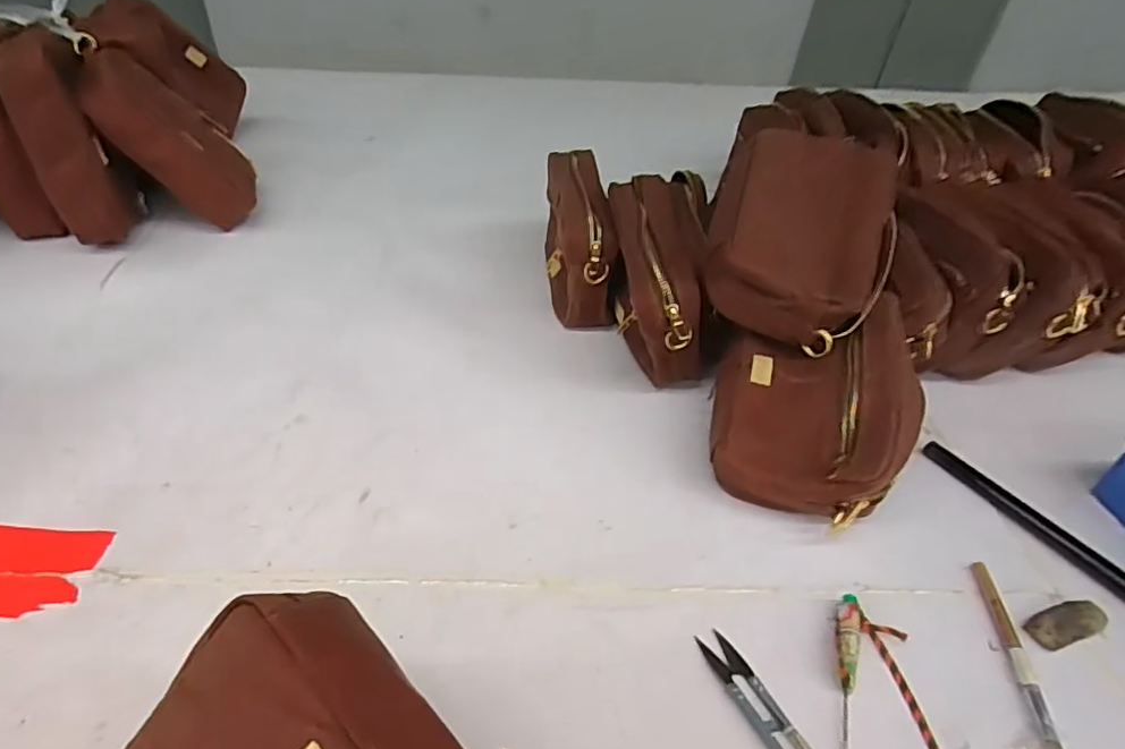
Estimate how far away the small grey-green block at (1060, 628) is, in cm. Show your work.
Opposite edges: (1031, 638), (1101, 608)
Real size ~ 4.9 cm
Size in the image = sqrt((1101 - 1031)**2 + (638 - 608)**2) = 76 px
Focal length ~ 650 px
Distance from the camera = focal length * real size / size in the image = 650 * 4.9 / 76 = 41.9 cm
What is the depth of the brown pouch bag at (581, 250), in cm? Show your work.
Opposite edges: (581, 149), (581, 329)
Real size ~ 18.4 cm
Size in the image = 329 - 149 = 180 px
Distance from the camera = focal length * real size / size in the image = 650 * 18.4 / 180 = 66.4 cm
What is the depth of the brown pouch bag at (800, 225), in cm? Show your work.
Opposite edges: (797, 130), (797, 347)
Real size ~ 18.1 cm
Size in the image = 347 - 130 = 217 px
Distance from the camera = focal length * real size / size in the image = 650 * 18.1 / 217 = 54.2 cm
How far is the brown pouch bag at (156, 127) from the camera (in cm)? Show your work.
Opposite edges: (84, 60), (253, 209)
Real size ~ 25.2 cm
Size in the image = sqrt((253 - 84)**2 + (209 - 60)**2) = 225 px
Distance from the camera = focal length * real size / size in the image = 650 * 25.2 / 225 = 72.8 cm
